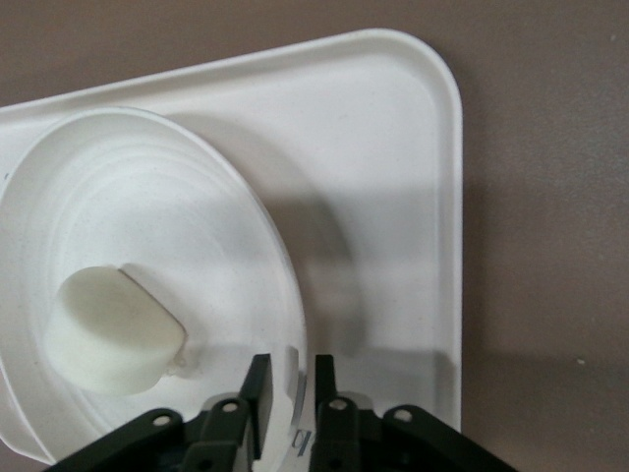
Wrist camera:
> The bun at 114,339 width? Round it.
6 cm.
> What's the depth of the bun at 114,339 in this frame? Round it.
17 cm.
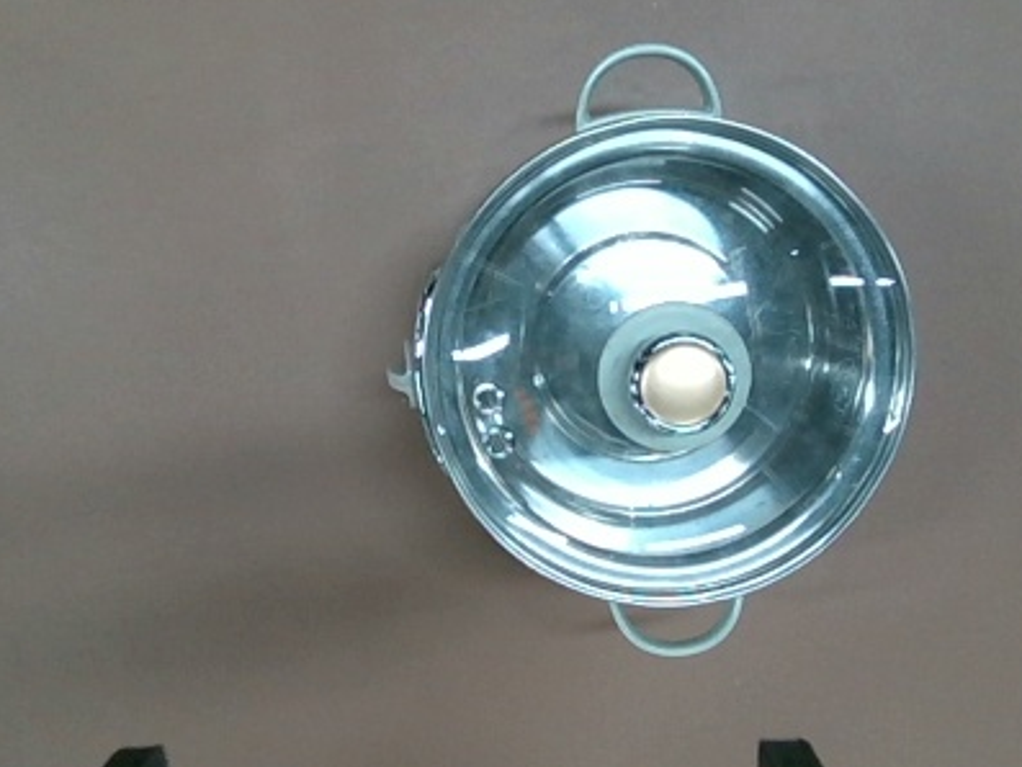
> The pot at 665,384 width? Round it.
24 cm.
> What's the depth of the pot at 665,384 in this frame? Round it.
44 cm.
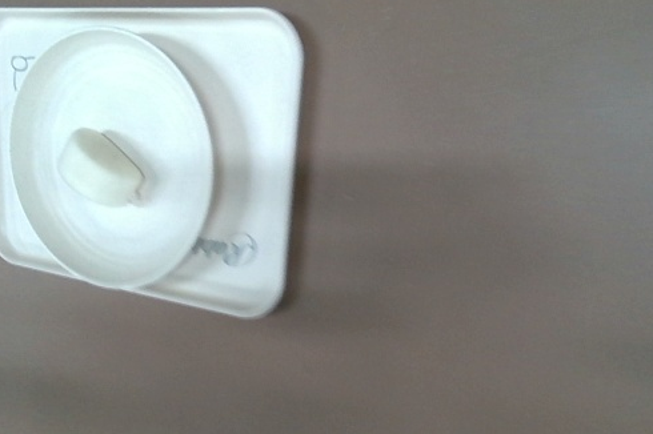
> What's the depth of the plate at 164,120 in this frame? Round it.
40 cm.
